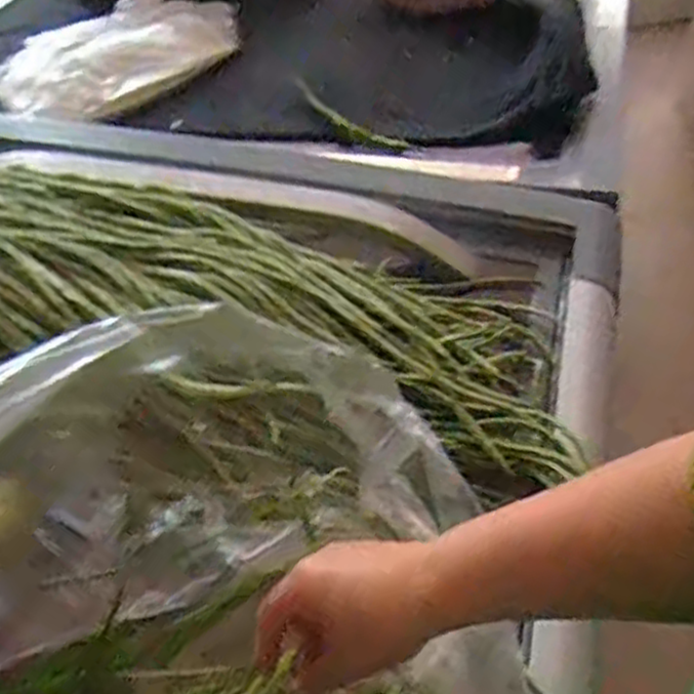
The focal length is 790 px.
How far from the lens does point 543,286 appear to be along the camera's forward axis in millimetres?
716

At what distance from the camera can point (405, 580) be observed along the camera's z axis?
0.405 metres

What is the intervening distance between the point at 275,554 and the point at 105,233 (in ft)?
1.007

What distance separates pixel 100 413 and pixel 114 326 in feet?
0.340

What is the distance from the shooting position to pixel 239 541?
1.703 ft

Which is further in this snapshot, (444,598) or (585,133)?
(585,133)

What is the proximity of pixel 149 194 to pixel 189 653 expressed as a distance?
38.9 centimetres

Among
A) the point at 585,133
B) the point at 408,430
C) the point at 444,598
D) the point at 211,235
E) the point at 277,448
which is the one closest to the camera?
the point at 444,598

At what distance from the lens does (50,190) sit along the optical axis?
69.8cm

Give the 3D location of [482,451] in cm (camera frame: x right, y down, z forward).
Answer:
(10.1, 7.8, 58.9)

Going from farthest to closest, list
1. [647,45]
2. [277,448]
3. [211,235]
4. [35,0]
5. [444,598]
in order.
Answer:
[647,45]
[35,0]
[211,235]
[277,448]
[444,598]

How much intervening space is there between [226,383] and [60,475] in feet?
0.419

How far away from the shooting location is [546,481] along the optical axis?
22.68 inches

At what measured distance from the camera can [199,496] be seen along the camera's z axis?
1.781 feet

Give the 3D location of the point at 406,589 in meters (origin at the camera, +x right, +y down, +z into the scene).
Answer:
(0.030, 0.124, 0.404)

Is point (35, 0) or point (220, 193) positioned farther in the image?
point (35, 0)

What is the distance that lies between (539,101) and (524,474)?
53.6 cm

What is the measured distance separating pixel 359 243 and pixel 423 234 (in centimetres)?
6.1

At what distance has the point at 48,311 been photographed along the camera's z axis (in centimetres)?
59.7

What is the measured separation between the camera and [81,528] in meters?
0.520

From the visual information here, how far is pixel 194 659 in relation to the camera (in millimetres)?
506

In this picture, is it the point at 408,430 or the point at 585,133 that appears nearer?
the point at 408,430

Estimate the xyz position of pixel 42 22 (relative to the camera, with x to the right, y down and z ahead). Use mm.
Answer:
(-465, -497, 1219)
